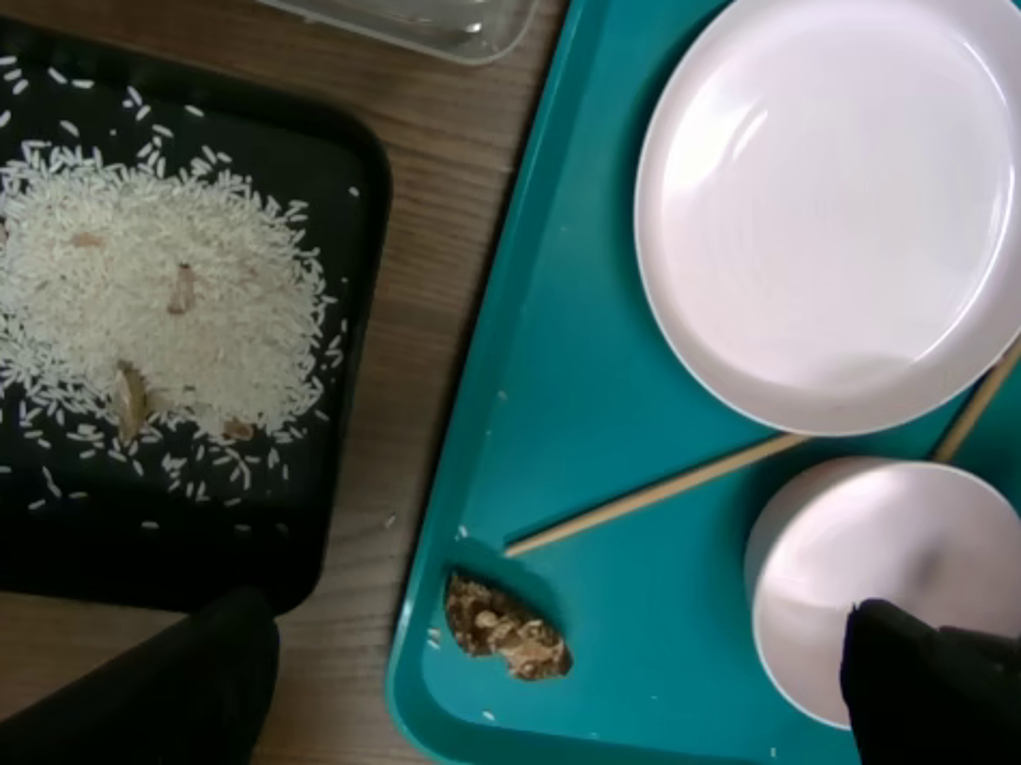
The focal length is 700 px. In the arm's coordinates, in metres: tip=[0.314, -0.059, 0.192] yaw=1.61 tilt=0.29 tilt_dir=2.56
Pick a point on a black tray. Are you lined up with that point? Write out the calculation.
Black tray: at (72, 549)
Going straight down, the gripper lands at: (480, 359)
Error right in the picture ≈ -0.163 m
Error up in the picture ≈ -0.076 m
Picture right, in the arm's axes = (cos(yaw), sin(yaw)) = (cos(1.61), sin(1.61)) = (-0.039, 0.999)
Picture up, in the arm's axes = (-sin(yaw), cos(yaw)) = (-0.999, -0.039)
Move = error right * picture right + error up * picture up = -0.163 * (-0.039, 0.999) + (-0.076) * (-0.999, -0.039) = (0.082, -0.160) m
Target = tip + move = (0.314, -0.059) + (0.082, -0.160) = (0.396, -0.219) m
Distance to move = sqrt(0.082^2 + (-0.160)^2) = 0.180 m
Lined up (within 0.02 m)? 0.180 >= 0.02, so no
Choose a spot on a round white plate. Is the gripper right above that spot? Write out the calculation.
Round white plate: at (854, 172)
Going straight down, the gripper lands at: (480, 359)
Error right in the picture ≈ 0.155 m
Error up in the picture ≈ 0.075 m
Picture right, in the arm's axes = (cos(yaw), sin(yaw)) = (cos(1.61), sin(1.61)) = (-0.039, 0.999)
Picture up, in the arm's axes = (-sin(yaw), cos(yaw)) = (-0.999, -0.039)
Move = error right * picture right + error up * picture up = 0.155 * (-0.039, 0.999) + 0.075 * (-0.999, -0.039) = (-0.081, 0.152) m
Target = tip + move = (0.314, -0.059) + (-0.081, 0.152) = (0.233, 0.093) m
Distance to move = sqrt((-0.081)^2 + 0.152^2) = 0.172 m
Lined up (within 0.02 m)? 0.172 >= 0.02, so no
